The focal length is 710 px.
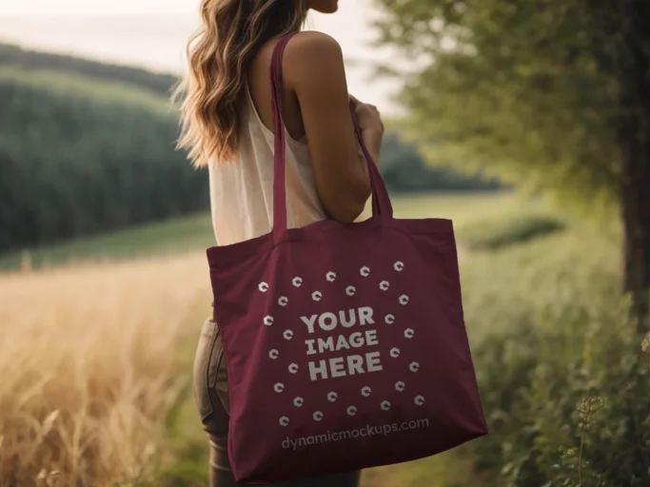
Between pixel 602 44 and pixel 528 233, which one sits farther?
pixel 528 233

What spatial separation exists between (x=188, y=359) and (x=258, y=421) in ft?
12.2

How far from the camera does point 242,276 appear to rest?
5.52 ft

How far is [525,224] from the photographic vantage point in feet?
58.2

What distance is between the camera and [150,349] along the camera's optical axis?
174 inches

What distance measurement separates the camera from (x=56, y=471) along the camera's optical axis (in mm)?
2285

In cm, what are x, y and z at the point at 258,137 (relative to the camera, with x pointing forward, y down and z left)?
(174, -26, 16)

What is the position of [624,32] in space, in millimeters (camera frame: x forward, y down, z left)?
(3738, -1097, -1560)

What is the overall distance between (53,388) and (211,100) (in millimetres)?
2039

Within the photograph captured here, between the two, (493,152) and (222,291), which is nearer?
(222,291)

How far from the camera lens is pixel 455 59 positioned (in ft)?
13.9

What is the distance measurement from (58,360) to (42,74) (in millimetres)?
13658

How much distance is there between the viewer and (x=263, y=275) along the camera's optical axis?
1.67 m

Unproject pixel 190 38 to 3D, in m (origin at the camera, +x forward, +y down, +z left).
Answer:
(1.85, -0.53, 0.35)

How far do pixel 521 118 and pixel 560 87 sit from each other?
56 cm

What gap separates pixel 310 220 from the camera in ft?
5.61

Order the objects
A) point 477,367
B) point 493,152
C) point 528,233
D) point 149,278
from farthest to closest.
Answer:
point 528,233 → point 149,278 → point 493,152 → point 477,367

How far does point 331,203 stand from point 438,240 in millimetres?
297

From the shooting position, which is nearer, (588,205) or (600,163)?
(600,163)

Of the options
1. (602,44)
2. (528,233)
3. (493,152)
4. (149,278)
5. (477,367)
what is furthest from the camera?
(528,233)

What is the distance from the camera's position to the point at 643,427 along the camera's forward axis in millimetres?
2755

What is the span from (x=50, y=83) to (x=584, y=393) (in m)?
15.5

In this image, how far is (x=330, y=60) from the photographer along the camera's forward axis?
156cm
